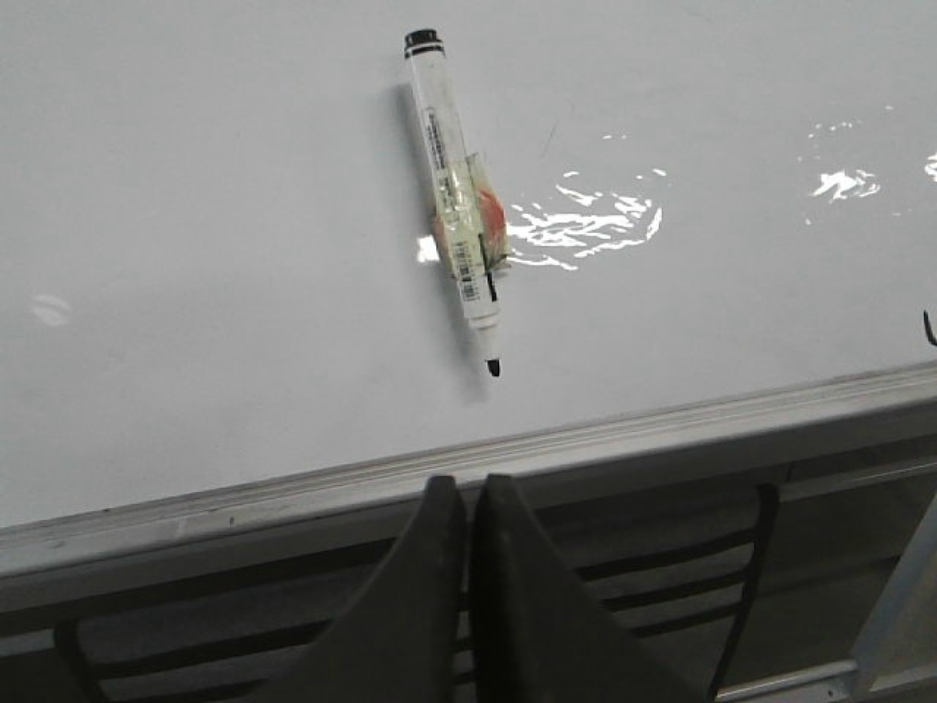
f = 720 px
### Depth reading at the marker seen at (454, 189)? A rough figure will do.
0.28 m

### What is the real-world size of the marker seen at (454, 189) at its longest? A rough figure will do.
0.14 m

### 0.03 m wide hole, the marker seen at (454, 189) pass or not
Yes

